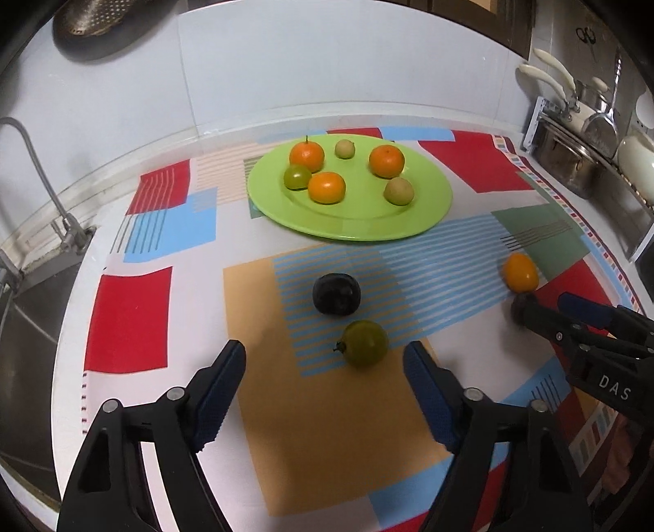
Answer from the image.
(1) what depth is pixel (x=441, y=138) at
Solution: about 35.6 centimeters
(2) camera to pixel (x=337, y=337) distance pls
Solution: about 15.7 centimeters
(3) For pixel (x=140, y=114) and pixel (x=205, y=388), which is farther from the camera?
Solution: pixel (x=140, y=114)
(4) Is the distance from the camera to pixel (x=313, y=145) smaller than the distance from the camera to pixel (x=225, y=282)? (yes/no)
Solution: no
(5) Estimate the distance between the camera and pixel (x=350, y=71).
Solution: about 27.4 centimeters
